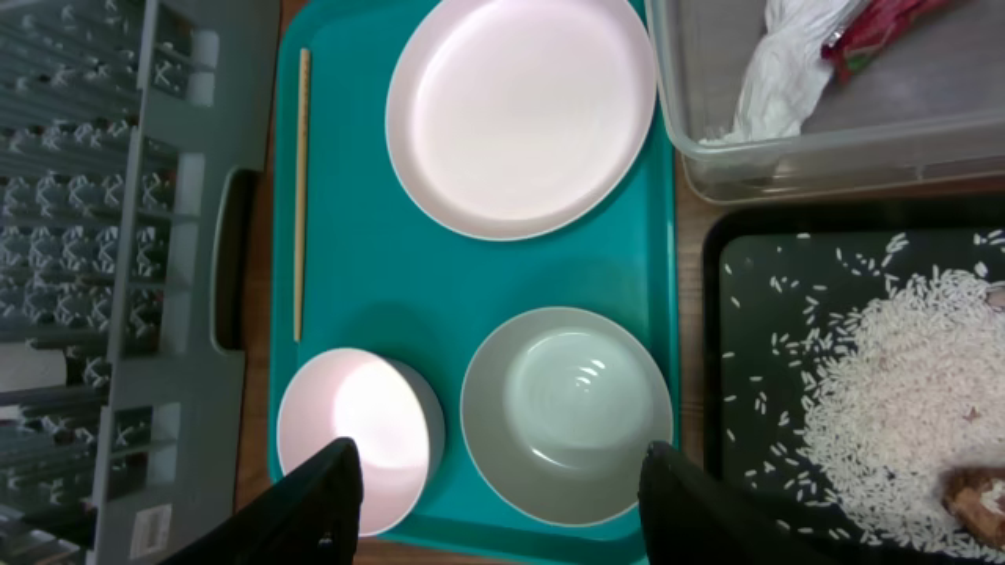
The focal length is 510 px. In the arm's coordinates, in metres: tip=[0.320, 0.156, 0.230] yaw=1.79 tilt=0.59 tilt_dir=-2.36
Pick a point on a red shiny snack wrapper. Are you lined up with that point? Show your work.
Red shiny snack wrapper: at (888, 30)
Where the gripper would land: (627, 362)
Offset right in the image ≈ 0.133 m
Offset up in the image ≈ 0.172 m
Image right, in the arm's axes = (cos(yaw), sin(yaw)) = (cos(1.79), sin(1.79)) = (-0.217, 0.976)
Image up, in the arm's axes = (-sin(yaw), cos(yaw)) = (-0.976, -0.217)
Move = offset right · image right + offset up · image up = 0.133 · (-0.217, 0.976) + 0.172 · (-0.976, -0.217) = (-0.197, 0.092) m
Target = tip + move = (0.320, 0.156) + (-0.197, 0.092) = (0.123, 0.248) m
Length of the move = √((-0.197)² + 0.092²) = 0.217 m
Lined up (within 0.02 m)? 0.217 ≥ 0.02, so no
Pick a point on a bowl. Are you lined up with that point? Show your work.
Bowl: at (357, 397)
Where the gripper would land: (627, 362)
Offset right in the image ≈ -0.193 m
Offset up in the image ≈ -0.033 m
Image right, in the arm's axes = (cos(yaw), sin(yaw)) = (cos(1.79), sin(1.79)) = (-0.217, 0.976)
Image up, in the arm's axes = (-sin(yaw), cos(yaw)) = (-0.976, -0.217)
Move = offset right · image right + offset up · image up = -0.193 · (-0.217, 0.976) + (-0.033) · (-0.976, -0.217) = (0.074, -0.181) m
Target = tip + move = (0.320, 0.156) + (0.074, -0.181) = (0.394, -0.025) m
Length of the move = √(0.074² + (-0.181)²) = 0.196 m
Lined up (within 0.02 m)? 0.196 ≥ 0.02, so no
